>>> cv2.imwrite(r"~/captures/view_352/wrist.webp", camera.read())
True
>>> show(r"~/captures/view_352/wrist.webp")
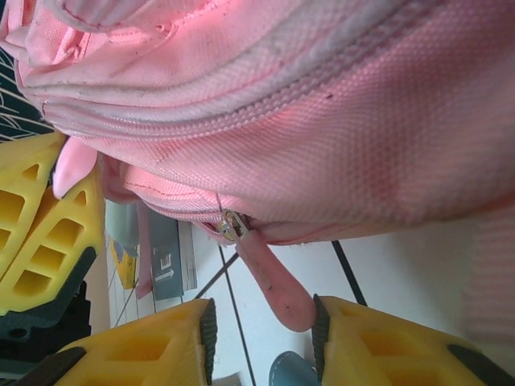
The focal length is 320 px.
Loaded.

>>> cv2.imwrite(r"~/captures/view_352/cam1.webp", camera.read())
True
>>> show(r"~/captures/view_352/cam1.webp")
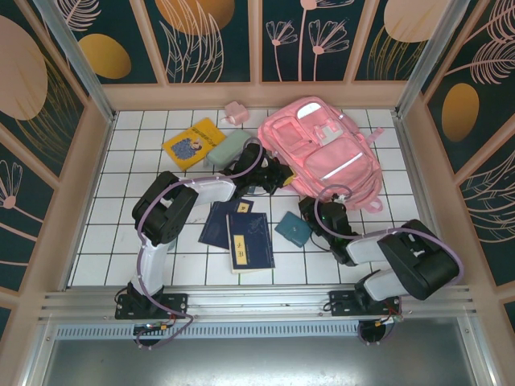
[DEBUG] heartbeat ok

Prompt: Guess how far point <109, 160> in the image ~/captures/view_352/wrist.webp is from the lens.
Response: about 132 millimeters

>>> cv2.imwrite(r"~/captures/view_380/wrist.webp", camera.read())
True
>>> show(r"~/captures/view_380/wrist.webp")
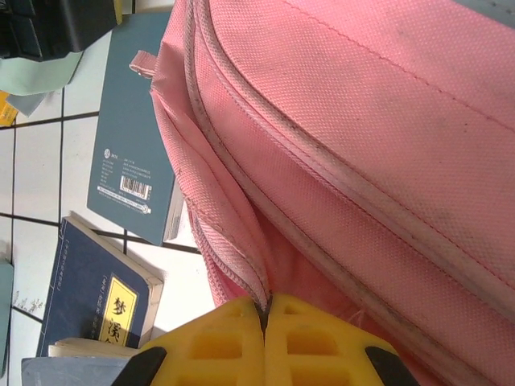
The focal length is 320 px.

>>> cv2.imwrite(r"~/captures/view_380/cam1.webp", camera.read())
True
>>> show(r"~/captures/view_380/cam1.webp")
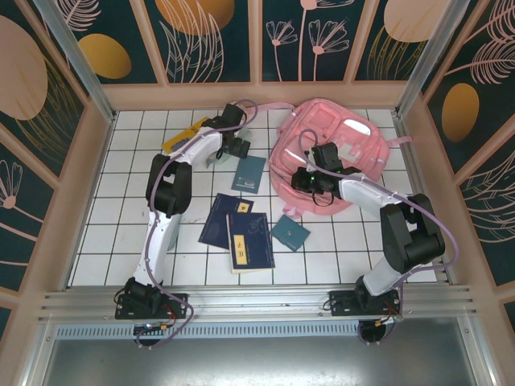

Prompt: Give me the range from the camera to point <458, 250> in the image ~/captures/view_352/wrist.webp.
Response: about 88 millimeters

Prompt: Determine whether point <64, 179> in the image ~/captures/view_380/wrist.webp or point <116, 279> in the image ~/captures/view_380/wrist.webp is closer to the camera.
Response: point <116, 279> in the image ~/captures/view_380/wrist.webp

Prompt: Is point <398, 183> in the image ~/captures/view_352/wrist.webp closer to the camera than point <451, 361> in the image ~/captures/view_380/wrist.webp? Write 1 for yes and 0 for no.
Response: 1

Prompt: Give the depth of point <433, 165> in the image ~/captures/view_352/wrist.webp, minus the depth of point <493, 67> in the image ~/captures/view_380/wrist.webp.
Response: -35 millimeters

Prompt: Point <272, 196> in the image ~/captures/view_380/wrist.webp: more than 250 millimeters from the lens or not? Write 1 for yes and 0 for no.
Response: 0

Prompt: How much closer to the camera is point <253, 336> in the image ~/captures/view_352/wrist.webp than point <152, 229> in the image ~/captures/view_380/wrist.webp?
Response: 29 millimeters

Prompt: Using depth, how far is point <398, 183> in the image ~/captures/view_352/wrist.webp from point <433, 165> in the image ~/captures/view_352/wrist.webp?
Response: about 8 millimeters

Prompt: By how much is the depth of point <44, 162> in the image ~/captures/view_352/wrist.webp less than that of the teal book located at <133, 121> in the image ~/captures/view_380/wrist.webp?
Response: 105 millimeters

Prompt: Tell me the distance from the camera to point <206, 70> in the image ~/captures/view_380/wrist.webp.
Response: about 131 millimeters

